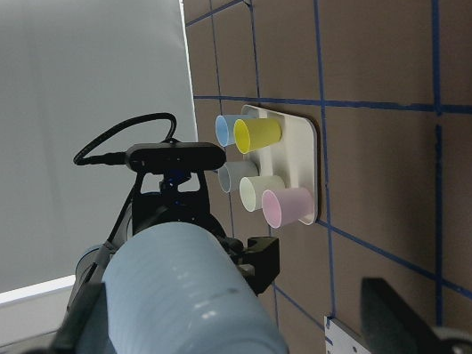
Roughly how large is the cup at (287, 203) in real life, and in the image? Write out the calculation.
True size: about 10.6 cm
Edge pixels: (263, 212), (312, 195)
Size in the image = sqrt((312 - 263)^2 + (212 - 195)^2) = 52 px
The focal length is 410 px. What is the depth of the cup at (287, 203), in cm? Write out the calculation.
Depth = focal length * true size / size in the image = 410 * 10.6 / 52 = 83.6 cm
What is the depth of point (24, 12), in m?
1.436
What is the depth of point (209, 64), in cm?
123.6
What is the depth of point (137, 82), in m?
1.589
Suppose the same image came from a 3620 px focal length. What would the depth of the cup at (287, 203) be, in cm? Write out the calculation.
Depth = focal length * true size / size in the image = 3620 * 10.6 / 52 = 737.9 cm
